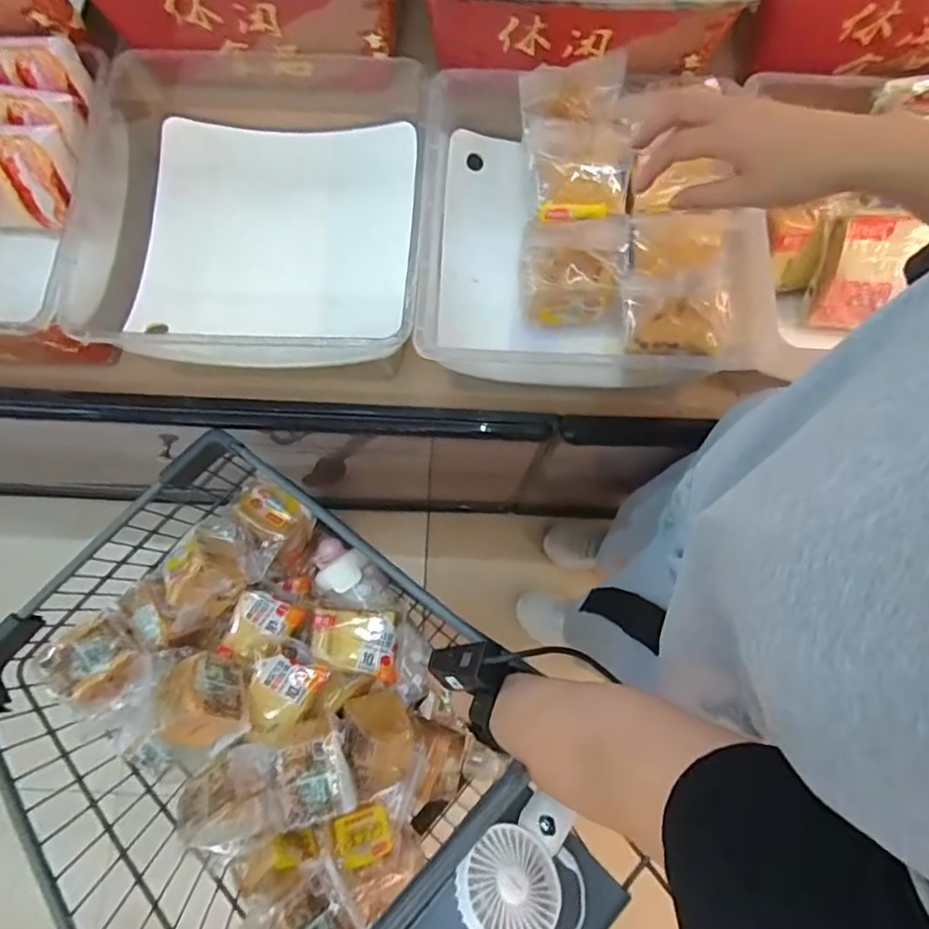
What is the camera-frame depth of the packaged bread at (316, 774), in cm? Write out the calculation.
Edges: (299, 742), (324, 822)
Real size across the line of sight ≈ 9.3 cm
Apparent size = sqrt((324 - 299)^2 + (822 - 742)^2) = 84 px
Focal length ≈ 590 px
Depth = focal length * real size / apparent size = 590 * 9.3 / 84 = 65.3 cm
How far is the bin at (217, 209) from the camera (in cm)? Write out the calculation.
Edges: (68, 211), (419, 209)
Real size across the line of sight ≈ 34.1 cm
Apparent size = sqrt((419 - 68)^2 + (211 - 209)^2) = 351 px
Depth = focal length * real size / apparent size = 590 * 34.1 / 351 = 57.3 cm
